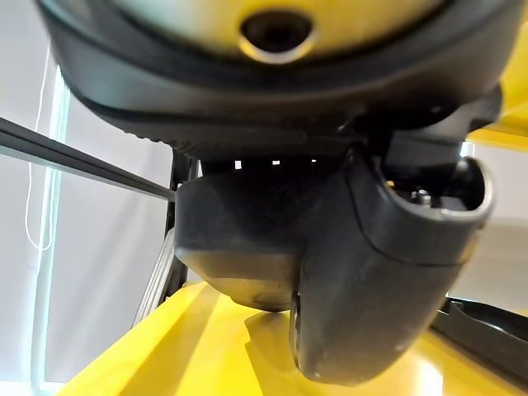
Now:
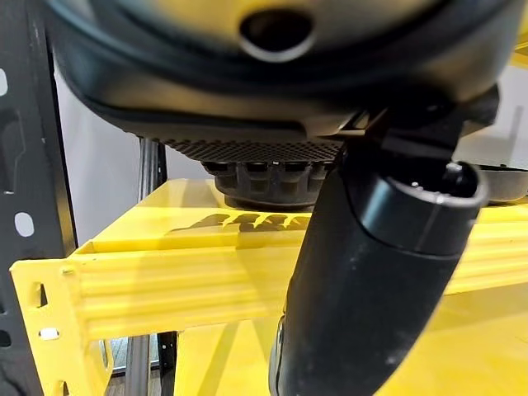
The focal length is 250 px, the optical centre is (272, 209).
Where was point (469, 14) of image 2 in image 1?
on the gripper
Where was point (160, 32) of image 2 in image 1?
on the gripper
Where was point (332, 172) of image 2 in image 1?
on the gripper
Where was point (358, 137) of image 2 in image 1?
on the gripper
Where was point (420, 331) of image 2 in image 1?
on the gripper
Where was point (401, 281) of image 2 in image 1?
on the gripper
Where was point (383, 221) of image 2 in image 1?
on the gripper
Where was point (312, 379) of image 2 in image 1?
on the gripper
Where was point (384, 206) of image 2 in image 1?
on the gripper
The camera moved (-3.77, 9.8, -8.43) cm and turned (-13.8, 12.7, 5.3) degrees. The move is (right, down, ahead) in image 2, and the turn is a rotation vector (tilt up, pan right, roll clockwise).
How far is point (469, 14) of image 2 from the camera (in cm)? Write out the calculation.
Match in image 1: it moves with the camera, so can't triangulate
Depth by eye ≈ 3.8 cm
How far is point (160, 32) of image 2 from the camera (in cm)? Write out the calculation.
Match in image 1: it moves with the camera, so can't triangulate
Depth by eye ≈ 4.1 cm
